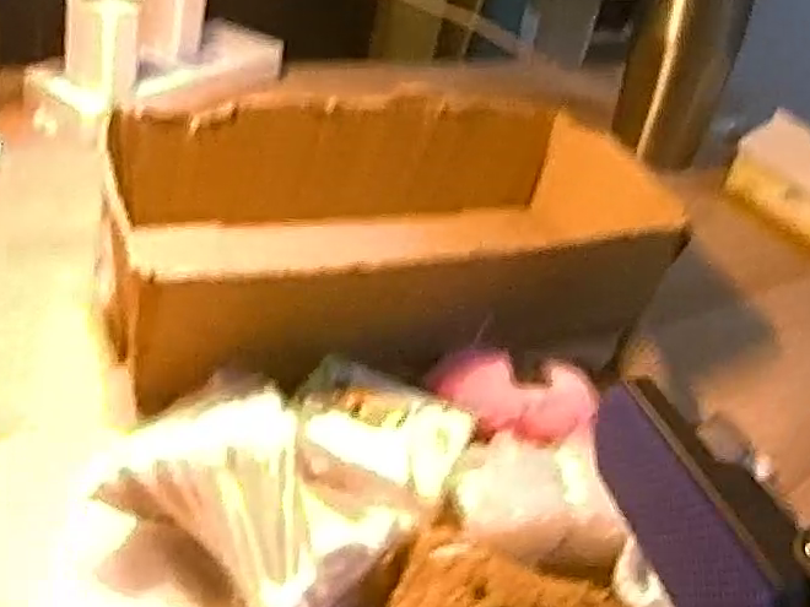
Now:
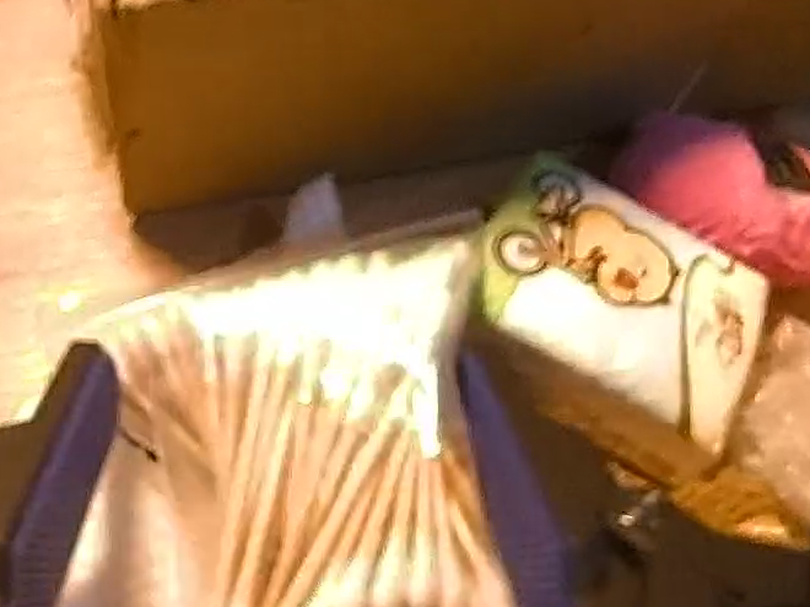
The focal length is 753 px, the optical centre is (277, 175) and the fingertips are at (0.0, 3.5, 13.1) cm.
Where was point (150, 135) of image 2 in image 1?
[158, 349]
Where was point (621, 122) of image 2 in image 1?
[437, 352]
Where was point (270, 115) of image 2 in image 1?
[222, 341]
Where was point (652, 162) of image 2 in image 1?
[444, 372]
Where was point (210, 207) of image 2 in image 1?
[181, 396]
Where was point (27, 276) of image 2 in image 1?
[73, 429]
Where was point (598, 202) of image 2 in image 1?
[366, 379]
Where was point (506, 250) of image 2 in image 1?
[305, 400]
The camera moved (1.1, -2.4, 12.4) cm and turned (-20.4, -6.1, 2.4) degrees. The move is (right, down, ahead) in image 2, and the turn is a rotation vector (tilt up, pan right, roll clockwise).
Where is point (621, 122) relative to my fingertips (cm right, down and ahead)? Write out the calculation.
Match in image 1: (437, 352)
Lens distortion: too large to triangulate
Depth ≈ 18.4 cm
Right of the camera ≈ 9.1 cm
Down from the camera ≈ -1.4 cm
From the fingertips = (right, down, depth) - fingertips = (9.1, -1.4, 18.4) - (0.0, 3.5, 13.1) = (9.1, -4.9, 5.3) cm
Between the fingers? no
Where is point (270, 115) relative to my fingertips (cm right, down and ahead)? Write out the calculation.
Match in image 1: (222, 341)
Lens distortion: too large to triangulate
Depth ≈ 14.7 cm
Right of the camera = (x - centre x) · depth / focal length = (270 - 277) · 14.7 / 753 = -0.1 cm
Down from the camera = (y - centre y) · depth / focal length = (115 - 175) · 14.7 / 753 = -1.2 cm
From the fingertips = (right, down, depth) - fingertips = (-0.1, -1.2, 14.7) - (0.0, 3.5, 13.1) = (-0.1, -4.7, 1.6) cm
Between the fingers? no
